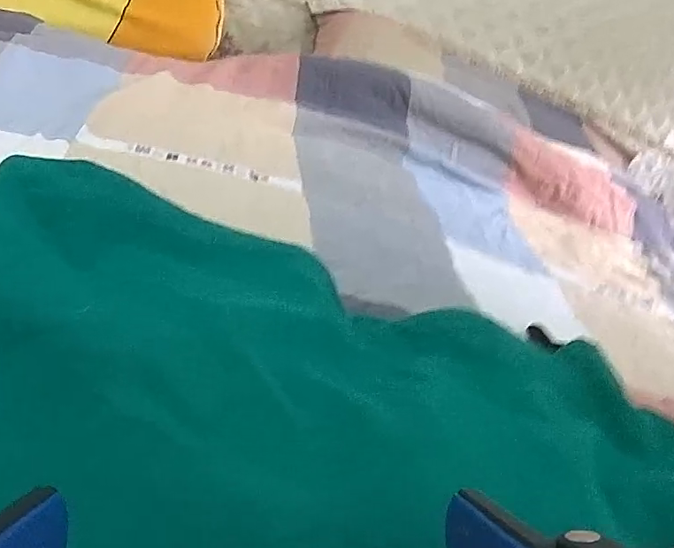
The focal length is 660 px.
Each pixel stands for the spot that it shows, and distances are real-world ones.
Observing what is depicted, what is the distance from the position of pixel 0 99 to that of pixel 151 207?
38.5 cm

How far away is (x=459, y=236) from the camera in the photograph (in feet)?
2.490

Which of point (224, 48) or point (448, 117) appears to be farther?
point (224, 48)

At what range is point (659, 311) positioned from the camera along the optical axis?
84.6 cm

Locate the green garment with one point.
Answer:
[172, 408]

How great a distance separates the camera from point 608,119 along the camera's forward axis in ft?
4.288

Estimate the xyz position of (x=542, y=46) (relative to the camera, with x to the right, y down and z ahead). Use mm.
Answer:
(421, -463, 1247)

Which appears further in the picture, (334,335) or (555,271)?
(555,271)

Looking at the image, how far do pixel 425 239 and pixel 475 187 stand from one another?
0.272 meters

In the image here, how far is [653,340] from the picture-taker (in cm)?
75.2

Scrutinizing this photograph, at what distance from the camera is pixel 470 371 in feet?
1.271

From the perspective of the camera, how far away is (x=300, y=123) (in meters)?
0.858

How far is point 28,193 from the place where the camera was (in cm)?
37.5

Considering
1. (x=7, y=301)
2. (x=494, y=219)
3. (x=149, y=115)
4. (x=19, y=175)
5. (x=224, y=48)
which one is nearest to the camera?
(x=7, y=301)

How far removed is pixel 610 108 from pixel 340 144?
2.478 feet

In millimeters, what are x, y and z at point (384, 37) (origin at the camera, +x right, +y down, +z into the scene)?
(91, -422, 1135)

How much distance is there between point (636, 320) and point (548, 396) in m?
0.472

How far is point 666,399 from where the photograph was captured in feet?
2.081
